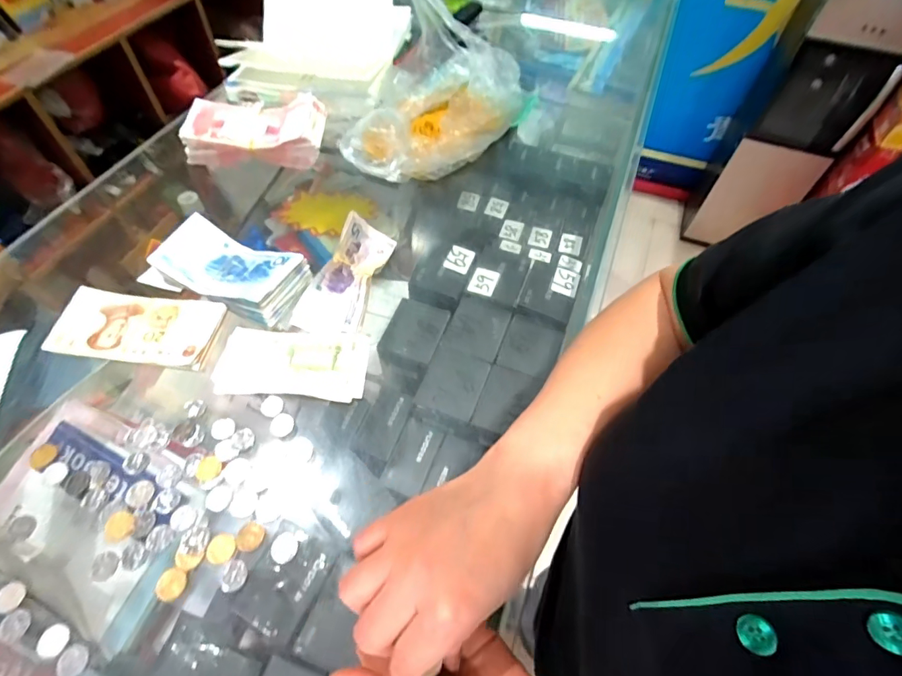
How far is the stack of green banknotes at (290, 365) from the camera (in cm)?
41.7
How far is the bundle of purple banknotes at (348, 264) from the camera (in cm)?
46.3
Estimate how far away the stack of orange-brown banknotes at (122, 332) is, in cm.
43.1
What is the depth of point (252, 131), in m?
0.559
